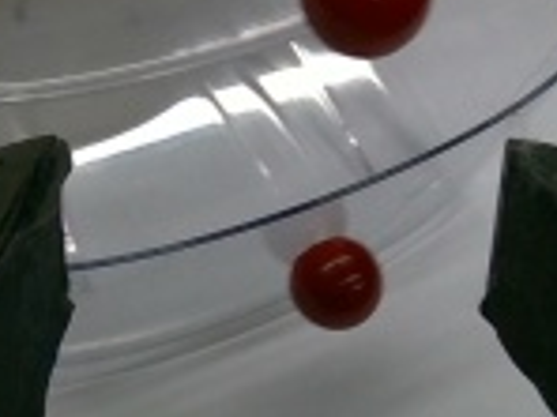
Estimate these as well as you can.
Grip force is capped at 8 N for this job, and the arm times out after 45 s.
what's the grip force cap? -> The grip force cap is 8 N.
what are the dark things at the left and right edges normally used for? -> They look like gripper fingers, which are used to grasp and hold objects.
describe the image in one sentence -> A close-up wrist-camera view between two dark gripper fingers shows two shiny red balls or knobs by a curved, clear, plastic-looking surface with a dark line across it.
which is nearer, point (536, 20) or point (423, 178) -> point (423, 178)
Find the distance between the point @ (336, 283) and the camera. (in mm) Roughly is fine. Digits only. -> 150
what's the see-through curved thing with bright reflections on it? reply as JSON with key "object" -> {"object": "curved clear surface, probably plastic"}
